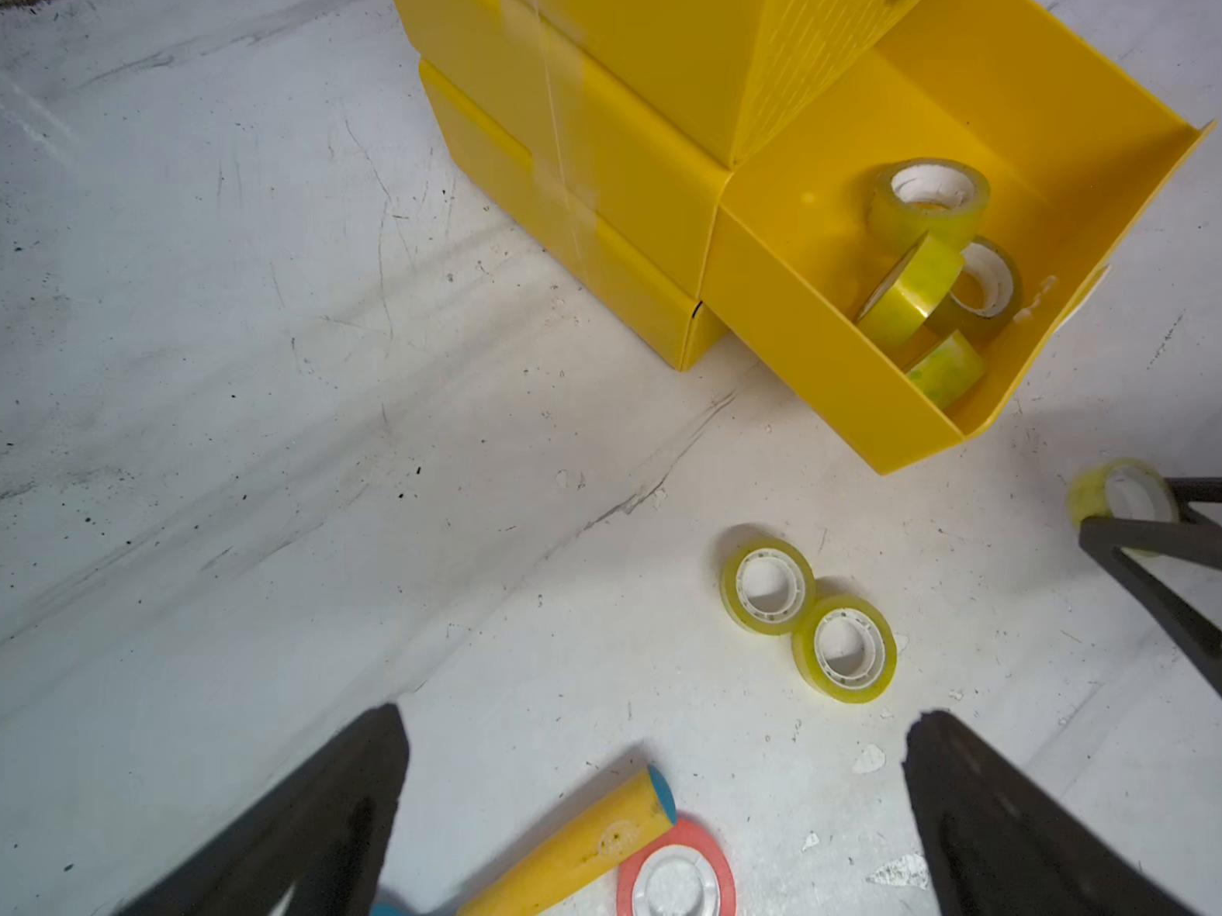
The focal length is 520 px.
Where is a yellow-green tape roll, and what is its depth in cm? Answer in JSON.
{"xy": [842, 633], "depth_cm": 28.1}
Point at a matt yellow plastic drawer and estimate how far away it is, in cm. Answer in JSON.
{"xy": [982, 87], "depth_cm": 26.4}
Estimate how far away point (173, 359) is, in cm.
30.2
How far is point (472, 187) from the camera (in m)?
0.349
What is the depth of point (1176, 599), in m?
0.214
